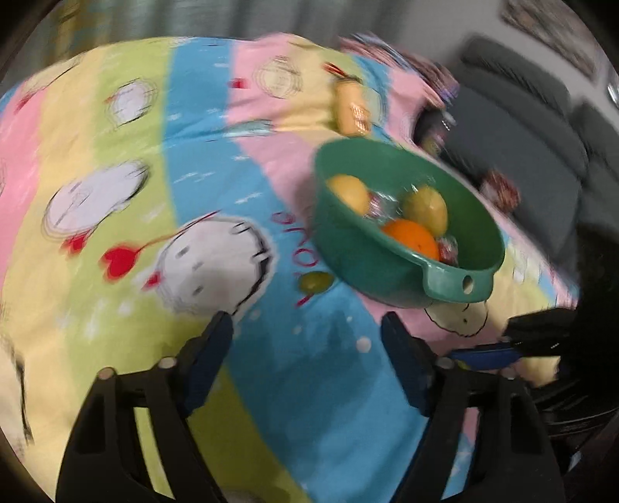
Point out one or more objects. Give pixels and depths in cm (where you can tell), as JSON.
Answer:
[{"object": "grey sofa", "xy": [534, 128]}, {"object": "yellow bottle", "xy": [350, 106], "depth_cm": 42.5}, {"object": "green bowl", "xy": [445, 279], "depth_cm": 12.4}]

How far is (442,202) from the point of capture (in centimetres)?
24.5

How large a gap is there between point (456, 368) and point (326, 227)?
144 mm

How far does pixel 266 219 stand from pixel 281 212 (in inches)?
0.81

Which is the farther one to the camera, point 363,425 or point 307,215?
point 307,215

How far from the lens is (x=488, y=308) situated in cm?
21.1

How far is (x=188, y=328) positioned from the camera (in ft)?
0.463

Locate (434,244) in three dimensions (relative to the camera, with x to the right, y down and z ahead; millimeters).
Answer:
(108, -7, 187)

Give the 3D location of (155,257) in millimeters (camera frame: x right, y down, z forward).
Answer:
(-131, 4, 170)

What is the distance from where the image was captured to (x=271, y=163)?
0.301 metres

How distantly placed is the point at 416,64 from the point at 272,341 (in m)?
0.863

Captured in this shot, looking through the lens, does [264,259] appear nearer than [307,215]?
Yes

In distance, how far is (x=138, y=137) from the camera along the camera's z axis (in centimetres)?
27.9

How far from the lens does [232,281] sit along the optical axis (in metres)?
0.176

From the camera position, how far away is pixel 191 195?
0.232m

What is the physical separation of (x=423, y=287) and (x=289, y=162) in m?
0.252

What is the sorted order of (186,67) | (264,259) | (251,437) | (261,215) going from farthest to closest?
(186,67)
(261,215)
(264,259)
(251,437)

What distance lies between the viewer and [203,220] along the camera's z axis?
0.692ft
